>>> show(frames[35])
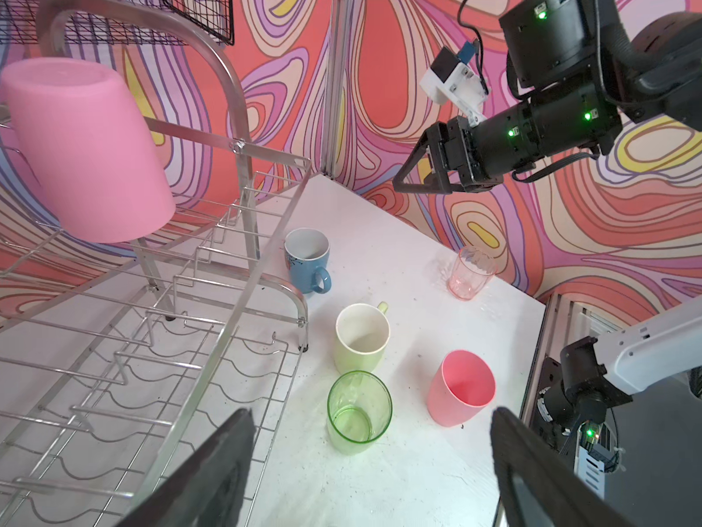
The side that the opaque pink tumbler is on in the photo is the left.
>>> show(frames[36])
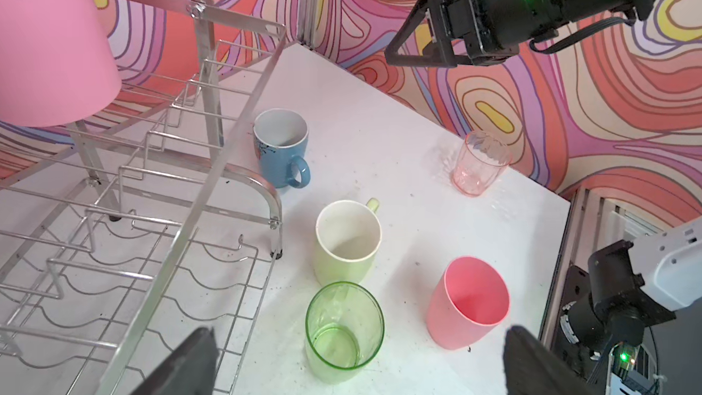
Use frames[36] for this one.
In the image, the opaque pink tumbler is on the left.
